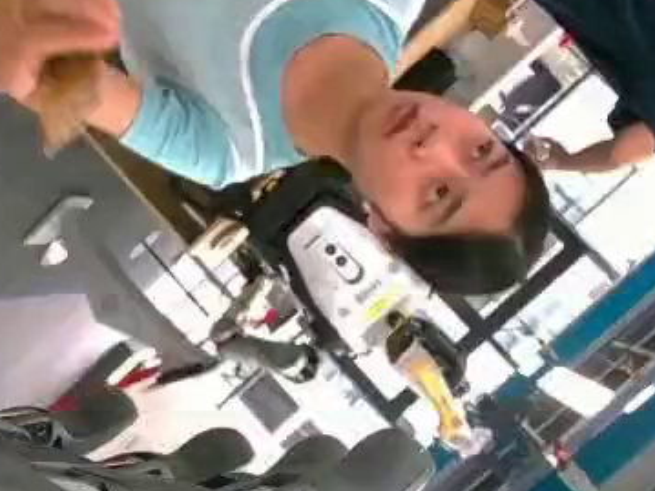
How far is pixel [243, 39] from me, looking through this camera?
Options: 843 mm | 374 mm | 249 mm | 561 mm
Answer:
843 mm
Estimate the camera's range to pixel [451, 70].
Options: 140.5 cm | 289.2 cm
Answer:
289.2 cm
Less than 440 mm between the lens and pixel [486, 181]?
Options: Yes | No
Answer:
No
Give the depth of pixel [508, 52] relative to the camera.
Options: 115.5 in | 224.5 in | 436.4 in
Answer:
115.5 in
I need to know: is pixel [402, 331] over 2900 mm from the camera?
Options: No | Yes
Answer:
No
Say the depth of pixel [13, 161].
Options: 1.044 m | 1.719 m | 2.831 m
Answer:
2.831 m
